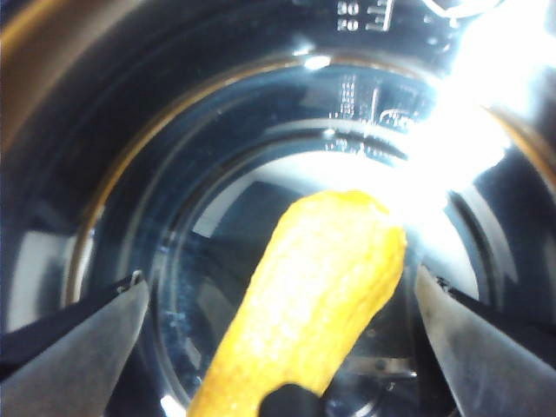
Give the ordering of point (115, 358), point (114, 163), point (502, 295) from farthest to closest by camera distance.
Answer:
point (114, 163), point (502, 295), point (115, 358)

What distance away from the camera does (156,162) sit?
0.510 ft

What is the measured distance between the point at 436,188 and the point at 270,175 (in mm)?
64

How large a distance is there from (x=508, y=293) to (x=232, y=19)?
0.123m

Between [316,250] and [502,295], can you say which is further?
[502,295]

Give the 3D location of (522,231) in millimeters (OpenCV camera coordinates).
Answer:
(75, 8, 124)

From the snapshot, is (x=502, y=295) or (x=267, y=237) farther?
(x=267, y=237)

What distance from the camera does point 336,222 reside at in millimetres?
105

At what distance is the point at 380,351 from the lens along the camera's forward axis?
13.1 cm

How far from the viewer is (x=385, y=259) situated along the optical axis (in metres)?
0.103

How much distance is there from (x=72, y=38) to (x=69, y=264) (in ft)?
0.259

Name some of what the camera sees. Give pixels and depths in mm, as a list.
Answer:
- yellow corn (312,286): 100 mm

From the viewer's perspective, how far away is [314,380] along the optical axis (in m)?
0.098

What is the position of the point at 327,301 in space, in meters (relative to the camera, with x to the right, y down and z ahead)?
(0.011, 0.024, 0.099)

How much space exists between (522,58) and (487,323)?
0.239ft

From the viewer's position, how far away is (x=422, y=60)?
0.131m

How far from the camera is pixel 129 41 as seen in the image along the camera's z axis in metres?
0.123

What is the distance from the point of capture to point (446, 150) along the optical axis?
0.462 feet
